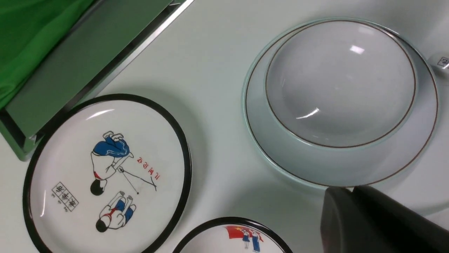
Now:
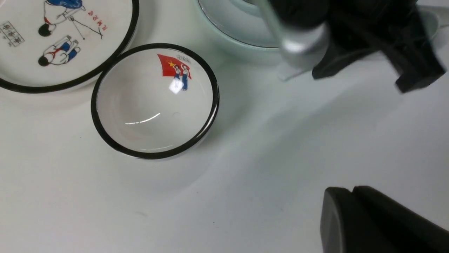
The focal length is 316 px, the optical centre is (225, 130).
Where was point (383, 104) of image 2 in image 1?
out of view
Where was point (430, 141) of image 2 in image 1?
out of view
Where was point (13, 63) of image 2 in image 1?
[72, 232]
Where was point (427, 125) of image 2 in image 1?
out of view
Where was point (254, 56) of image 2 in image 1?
[327, 187]
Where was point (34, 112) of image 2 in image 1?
out of view
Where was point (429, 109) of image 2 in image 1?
out of view
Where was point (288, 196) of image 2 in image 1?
out of view
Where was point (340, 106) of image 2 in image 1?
out of view
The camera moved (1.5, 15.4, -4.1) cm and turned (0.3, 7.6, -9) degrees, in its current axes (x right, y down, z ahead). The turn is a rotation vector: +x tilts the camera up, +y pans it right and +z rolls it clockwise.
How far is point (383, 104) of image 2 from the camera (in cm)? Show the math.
In image 1: out of view, so can't triangulate
Estimated depth ≈ 34.2 cm
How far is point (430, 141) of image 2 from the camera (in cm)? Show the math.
In image 1: out of view, so can't triangulate
Estimated depth ≈ 32.7 cm
